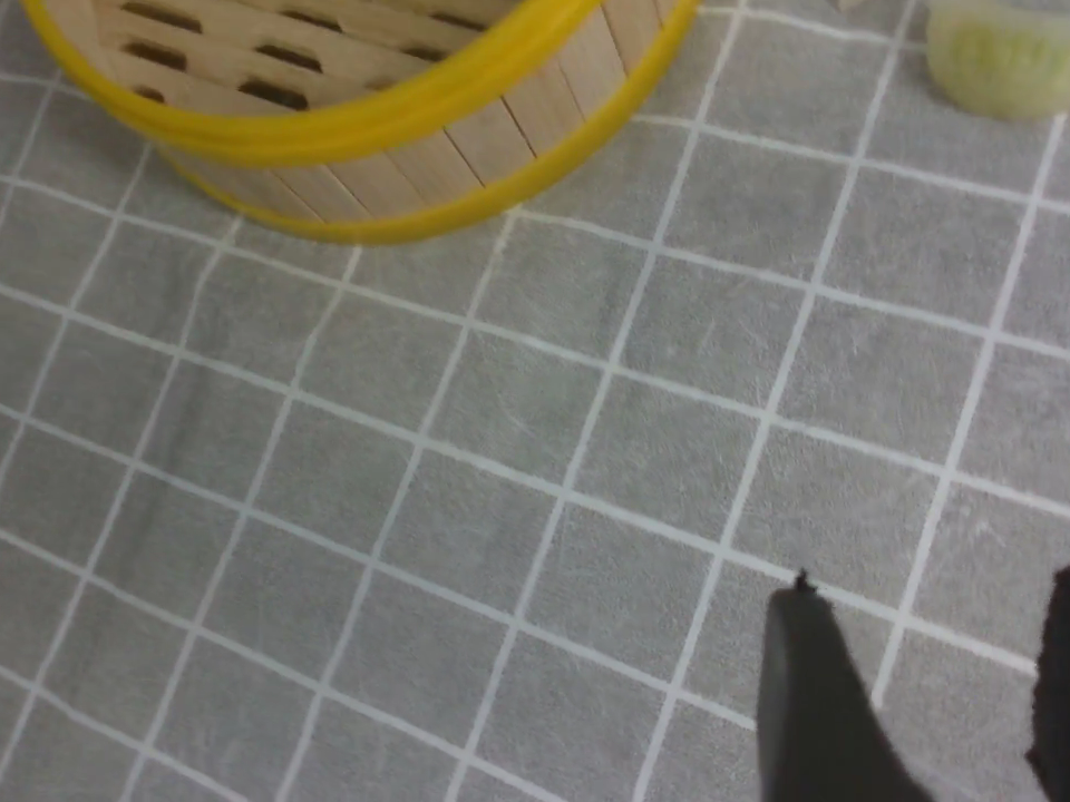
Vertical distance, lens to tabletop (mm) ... 283
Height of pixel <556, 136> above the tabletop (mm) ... 18
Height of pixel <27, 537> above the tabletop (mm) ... 0
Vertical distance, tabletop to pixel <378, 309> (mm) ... 0
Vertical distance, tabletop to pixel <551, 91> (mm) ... 39
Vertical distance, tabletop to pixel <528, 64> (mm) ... 55
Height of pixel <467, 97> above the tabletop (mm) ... 58
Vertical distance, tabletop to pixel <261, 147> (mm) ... 59
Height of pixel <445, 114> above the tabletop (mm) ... 55
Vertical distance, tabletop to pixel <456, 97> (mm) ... 59
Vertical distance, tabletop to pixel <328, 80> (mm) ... 27
